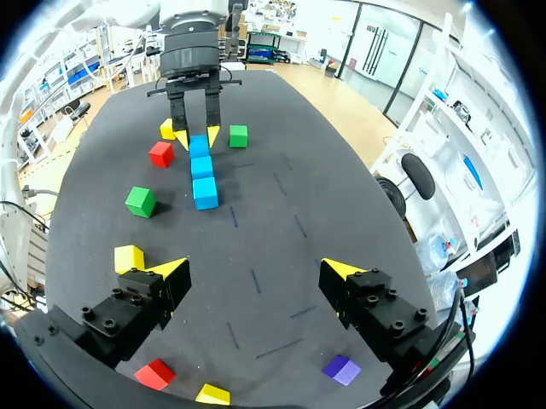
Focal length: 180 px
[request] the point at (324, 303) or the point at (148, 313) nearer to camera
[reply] The point at (148, 313) is the nearer one.
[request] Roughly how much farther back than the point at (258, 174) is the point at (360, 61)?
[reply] By about 2319 mm.
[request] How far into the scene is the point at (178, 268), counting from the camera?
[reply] Maybe 89 mm.
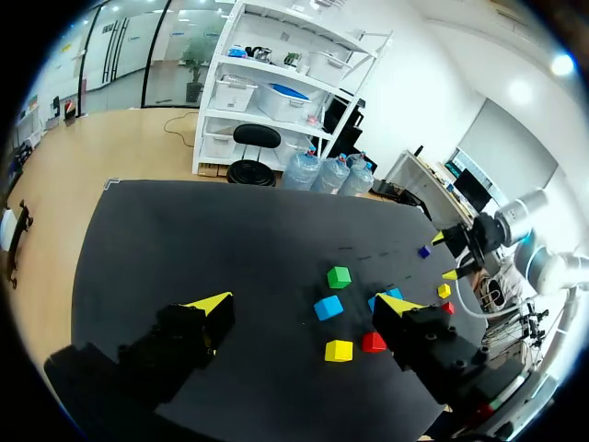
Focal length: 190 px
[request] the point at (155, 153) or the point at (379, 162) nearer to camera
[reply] The point at (155, 153) is the nearer one.
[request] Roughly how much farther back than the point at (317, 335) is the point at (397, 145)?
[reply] By about 2130 mm.
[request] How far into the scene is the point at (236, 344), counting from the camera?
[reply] Maybe 213 mm.
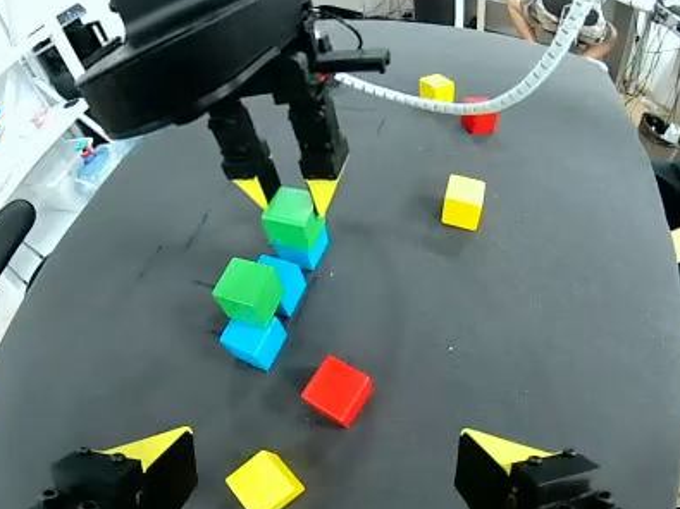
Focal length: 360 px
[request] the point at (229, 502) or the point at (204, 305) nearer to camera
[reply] The point at (229, 502) is the nearer one.
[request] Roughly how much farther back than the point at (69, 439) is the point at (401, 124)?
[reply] By about 171 mm.
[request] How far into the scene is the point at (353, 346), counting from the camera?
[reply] Maybe 241 mm.
